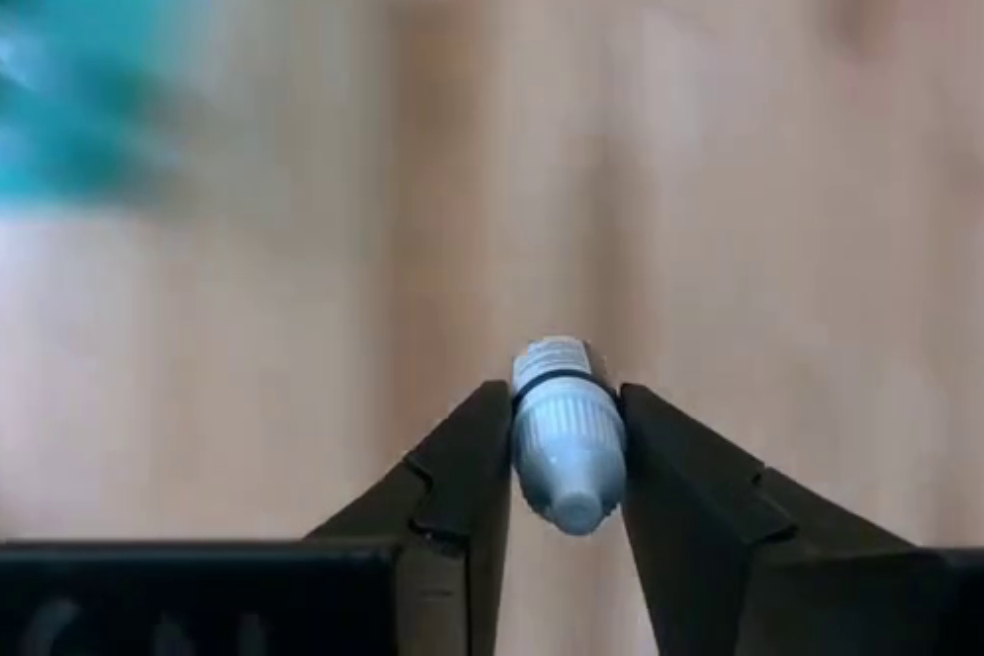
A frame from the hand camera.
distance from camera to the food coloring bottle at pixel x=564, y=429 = 87 mm.
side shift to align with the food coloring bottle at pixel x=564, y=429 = Left by 4 mm.
